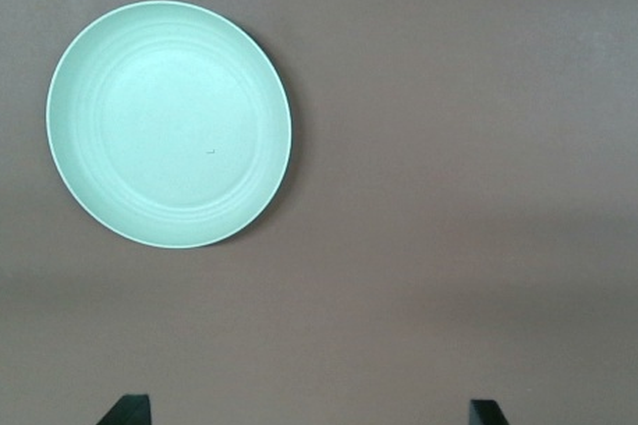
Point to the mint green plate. x=169, y=126
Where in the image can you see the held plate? This photo doesn't show any held plate.
